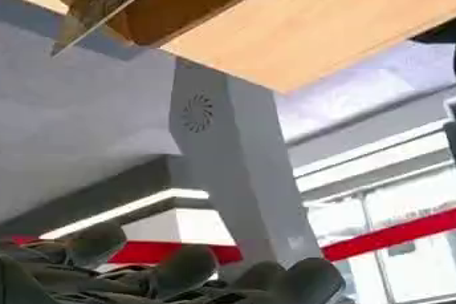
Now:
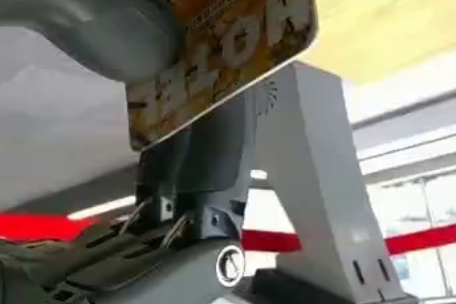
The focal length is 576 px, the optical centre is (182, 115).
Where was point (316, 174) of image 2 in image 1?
[253, 187]
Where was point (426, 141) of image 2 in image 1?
[361, 156]
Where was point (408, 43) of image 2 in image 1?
[321, 52]
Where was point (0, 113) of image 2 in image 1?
out of view
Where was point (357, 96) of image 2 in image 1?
[292, 114]
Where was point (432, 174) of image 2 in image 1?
[369, 188]
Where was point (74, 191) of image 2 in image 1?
[18, 224]
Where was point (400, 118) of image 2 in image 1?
[336, 135]
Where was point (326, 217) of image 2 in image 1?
[265, 227]
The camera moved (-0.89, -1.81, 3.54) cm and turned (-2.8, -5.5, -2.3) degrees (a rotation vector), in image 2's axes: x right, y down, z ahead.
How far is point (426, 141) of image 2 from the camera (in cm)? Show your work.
In image 1: (361, 156)
Lens distortion: small
With the camera's turn undone = (361, 156) rotated by (2.8, 5.5, 2.3) degrees = (422, 137)
Parallax in x = 422 - 426 = -4 px, too small to triangulate
Estimated depth ~ 324.6 cm
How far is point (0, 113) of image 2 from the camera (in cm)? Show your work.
In image 1: out of view, so can't triangulate
Estimated depth ~ 260.9 cm
